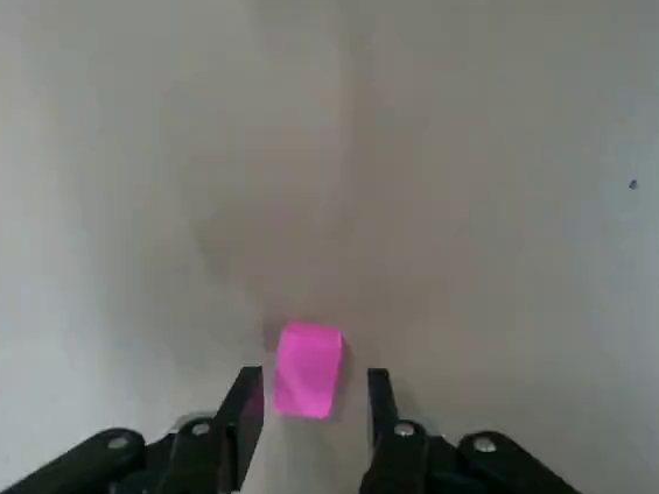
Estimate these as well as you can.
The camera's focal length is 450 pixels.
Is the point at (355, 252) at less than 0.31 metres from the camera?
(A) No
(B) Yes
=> (B) Yes
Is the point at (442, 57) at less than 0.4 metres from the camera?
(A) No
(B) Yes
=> (B) Yes
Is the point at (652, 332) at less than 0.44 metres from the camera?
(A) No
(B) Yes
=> (B) Yes
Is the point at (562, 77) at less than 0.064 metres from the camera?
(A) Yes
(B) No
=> (B) No
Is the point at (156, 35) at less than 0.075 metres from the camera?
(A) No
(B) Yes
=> (A) No
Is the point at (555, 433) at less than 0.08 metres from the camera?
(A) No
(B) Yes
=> (A) No
